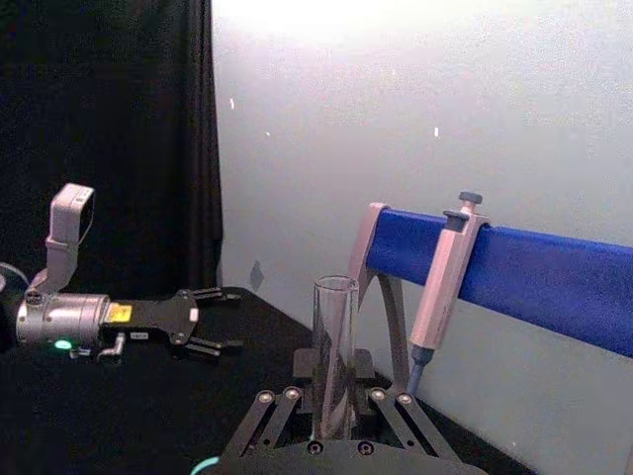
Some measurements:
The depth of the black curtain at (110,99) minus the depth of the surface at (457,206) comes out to 43.2 cm.
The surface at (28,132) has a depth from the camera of 83.0 cm.
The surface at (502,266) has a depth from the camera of 31.1 cm.
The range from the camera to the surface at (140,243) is 100.0 cm.
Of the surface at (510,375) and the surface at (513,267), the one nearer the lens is the surface at (513,267).
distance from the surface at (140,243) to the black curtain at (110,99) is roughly 35.4 cm
